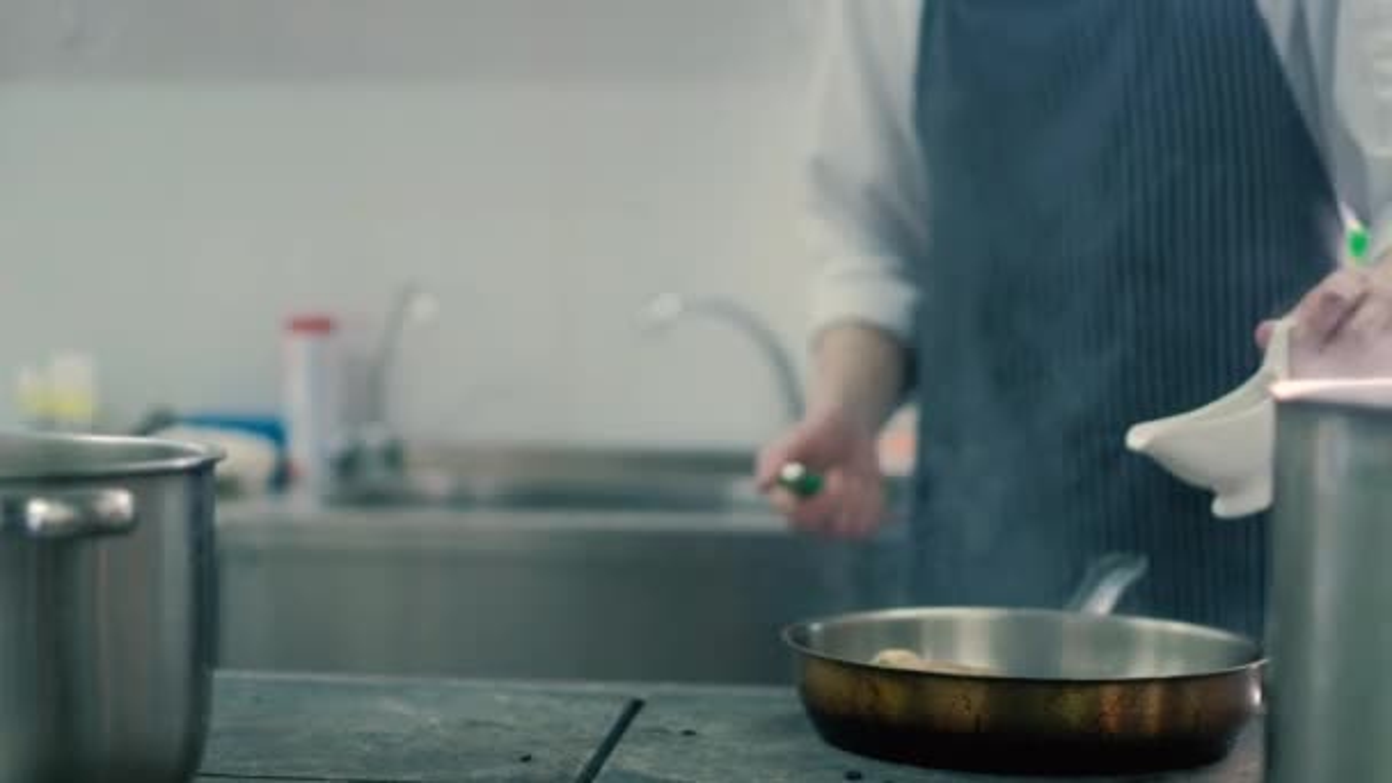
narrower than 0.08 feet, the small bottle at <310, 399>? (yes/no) No
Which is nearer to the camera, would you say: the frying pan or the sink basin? The frying pan
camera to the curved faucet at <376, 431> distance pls 10.5 feet
